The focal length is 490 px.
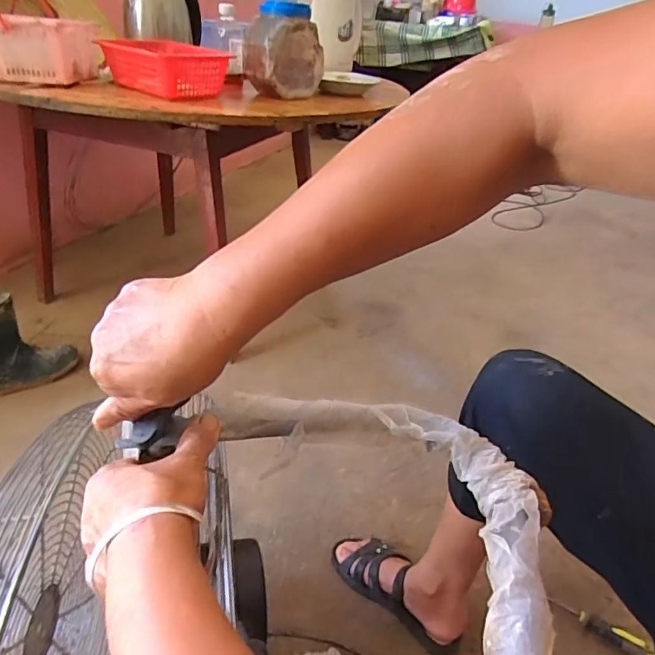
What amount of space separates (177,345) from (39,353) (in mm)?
1046

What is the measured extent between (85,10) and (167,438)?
1.453m

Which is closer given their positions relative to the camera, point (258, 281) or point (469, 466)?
point (258, 281)

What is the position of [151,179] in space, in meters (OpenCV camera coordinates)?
(-0.656, -0.549, 1.808)

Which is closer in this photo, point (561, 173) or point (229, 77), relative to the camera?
point (561, 173)

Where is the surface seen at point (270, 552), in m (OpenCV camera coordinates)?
(-0.102, 0.402, 0.869)

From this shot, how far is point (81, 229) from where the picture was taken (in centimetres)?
175.0

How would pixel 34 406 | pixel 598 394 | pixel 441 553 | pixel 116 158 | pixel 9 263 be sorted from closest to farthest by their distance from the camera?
1. pixel 598 394
2. pixel 441 553
3. pixel 34 406
4. pixel 9 263
5. pixel 116 158

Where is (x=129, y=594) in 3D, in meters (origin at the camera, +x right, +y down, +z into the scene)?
(-0.087, 0.117, 0.213)

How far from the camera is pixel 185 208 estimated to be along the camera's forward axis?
83.29 inches

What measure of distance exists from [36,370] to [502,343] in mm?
1335

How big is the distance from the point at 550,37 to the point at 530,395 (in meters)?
0.402

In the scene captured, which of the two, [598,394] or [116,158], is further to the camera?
[116,158]

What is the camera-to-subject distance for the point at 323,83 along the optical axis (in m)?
1.100

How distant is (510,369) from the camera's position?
586 mm

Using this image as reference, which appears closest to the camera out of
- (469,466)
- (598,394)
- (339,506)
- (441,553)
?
(469,466)

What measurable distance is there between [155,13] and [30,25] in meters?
0.292

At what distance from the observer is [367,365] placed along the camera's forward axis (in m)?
1.484

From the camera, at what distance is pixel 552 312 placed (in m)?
1.644

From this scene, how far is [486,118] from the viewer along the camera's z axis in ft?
0.863

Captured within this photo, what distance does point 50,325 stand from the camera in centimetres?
134.8

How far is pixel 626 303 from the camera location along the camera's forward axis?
174.8 cm

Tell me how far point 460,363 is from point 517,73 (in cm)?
131.8
